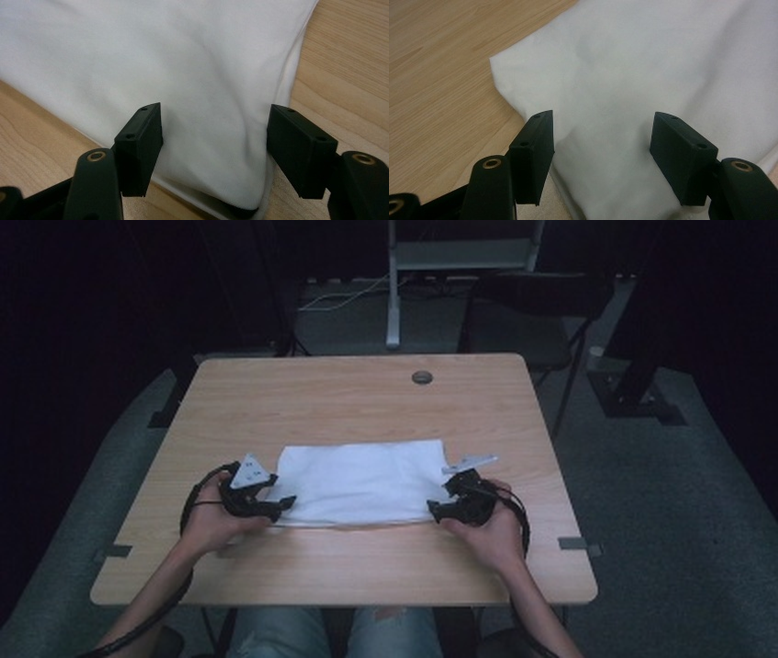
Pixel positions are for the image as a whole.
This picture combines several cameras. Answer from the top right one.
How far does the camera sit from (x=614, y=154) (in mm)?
112

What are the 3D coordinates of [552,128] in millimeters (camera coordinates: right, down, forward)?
(-17, 10, 108)

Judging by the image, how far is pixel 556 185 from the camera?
10.9 cm

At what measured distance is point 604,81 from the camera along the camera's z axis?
138mm

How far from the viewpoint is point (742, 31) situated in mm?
139

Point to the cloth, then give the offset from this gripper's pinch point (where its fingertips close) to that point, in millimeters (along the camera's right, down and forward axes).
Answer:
(640, 68), offset (30, -37, 25)

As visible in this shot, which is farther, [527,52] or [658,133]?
[527,52]

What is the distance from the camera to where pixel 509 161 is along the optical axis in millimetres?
67

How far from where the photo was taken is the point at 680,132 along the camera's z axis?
76mm

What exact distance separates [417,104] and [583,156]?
146 mm

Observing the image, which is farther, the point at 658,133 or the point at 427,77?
the point at 427,77

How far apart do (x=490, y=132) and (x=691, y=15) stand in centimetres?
17.3

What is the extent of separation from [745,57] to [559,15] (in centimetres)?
14.8

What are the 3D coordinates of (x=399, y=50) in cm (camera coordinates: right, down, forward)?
(-19.2, -6.3, 20.7)

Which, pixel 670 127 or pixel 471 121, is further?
pixel 471 121

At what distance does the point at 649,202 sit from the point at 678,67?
8.9cm

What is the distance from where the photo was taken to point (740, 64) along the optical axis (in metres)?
0.13

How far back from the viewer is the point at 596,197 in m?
0.10
